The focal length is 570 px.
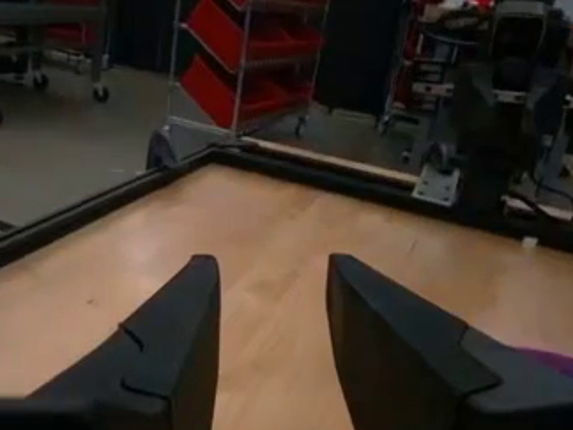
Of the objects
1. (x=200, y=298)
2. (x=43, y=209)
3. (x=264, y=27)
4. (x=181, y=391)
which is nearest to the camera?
(x=181, y=391)

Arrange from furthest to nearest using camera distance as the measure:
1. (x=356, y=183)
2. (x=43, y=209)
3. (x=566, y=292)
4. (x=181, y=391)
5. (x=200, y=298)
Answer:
1. (x=43, y=209)
2. (x=356, y=183)
3. (x=566, y=292)
4. (x=200, y=298)
5. (x=181, y=391)

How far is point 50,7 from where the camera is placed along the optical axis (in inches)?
139.36

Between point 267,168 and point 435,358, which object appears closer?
point 435,358

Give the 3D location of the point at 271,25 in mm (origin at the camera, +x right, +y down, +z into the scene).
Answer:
(-91, -1092, 3256)

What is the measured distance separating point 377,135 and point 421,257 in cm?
385.3

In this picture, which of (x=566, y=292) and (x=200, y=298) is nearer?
(x=200, y=298)

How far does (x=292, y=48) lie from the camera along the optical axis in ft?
11.279

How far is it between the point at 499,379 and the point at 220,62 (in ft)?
10.195

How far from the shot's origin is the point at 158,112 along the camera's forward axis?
13.417 feet

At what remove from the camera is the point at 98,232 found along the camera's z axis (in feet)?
1.832

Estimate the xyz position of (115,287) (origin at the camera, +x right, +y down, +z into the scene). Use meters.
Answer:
(-0.144, 0.061, 0.472)

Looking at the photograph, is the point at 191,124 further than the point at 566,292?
Yes

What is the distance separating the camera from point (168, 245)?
0.560 m

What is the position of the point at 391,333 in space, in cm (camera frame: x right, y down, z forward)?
(1.4, 1.6, 7.9)

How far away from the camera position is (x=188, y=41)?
3.905 metres

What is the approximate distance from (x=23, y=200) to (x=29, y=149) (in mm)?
721

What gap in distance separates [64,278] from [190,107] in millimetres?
3045

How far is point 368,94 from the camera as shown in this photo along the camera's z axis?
452.1cm

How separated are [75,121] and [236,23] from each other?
134.4 centimetres

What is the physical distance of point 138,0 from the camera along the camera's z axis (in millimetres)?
5050

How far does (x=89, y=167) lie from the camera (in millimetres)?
2866

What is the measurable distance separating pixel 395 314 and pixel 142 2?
5.498 m
